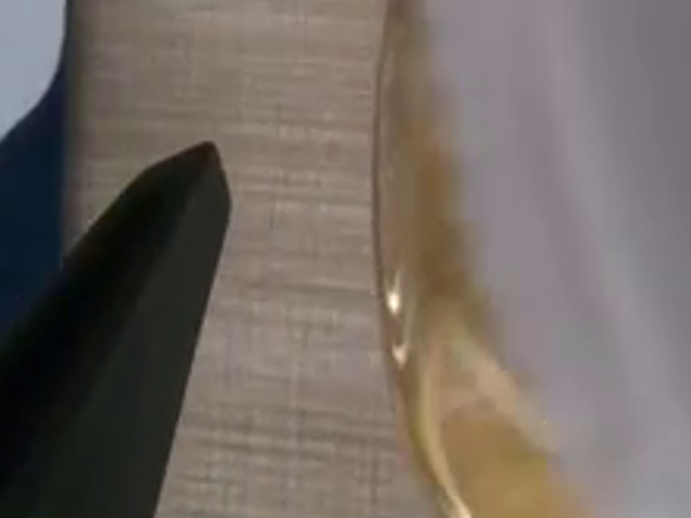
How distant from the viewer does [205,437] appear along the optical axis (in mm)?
206

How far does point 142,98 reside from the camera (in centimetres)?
20.4

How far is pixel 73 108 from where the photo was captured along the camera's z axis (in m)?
0.208

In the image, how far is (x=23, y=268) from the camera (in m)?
0.190

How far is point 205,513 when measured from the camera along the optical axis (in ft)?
0.680

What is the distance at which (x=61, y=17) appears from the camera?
0.195 metres

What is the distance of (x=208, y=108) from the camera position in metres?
0.200

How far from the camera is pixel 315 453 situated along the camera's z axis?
200 mm

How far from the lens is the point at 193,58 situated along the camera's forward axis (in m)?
0.201
